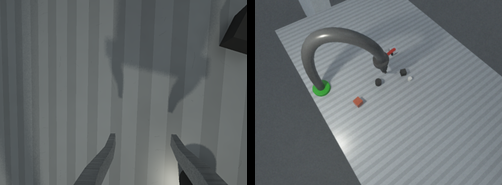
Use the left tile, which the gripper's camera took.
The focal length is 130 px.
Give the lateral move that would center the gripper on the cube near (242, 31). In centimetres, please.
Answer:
6.9 cm right, roughly.
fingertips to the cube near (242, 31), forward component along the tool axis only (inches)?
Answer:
Something like 0.2 in.
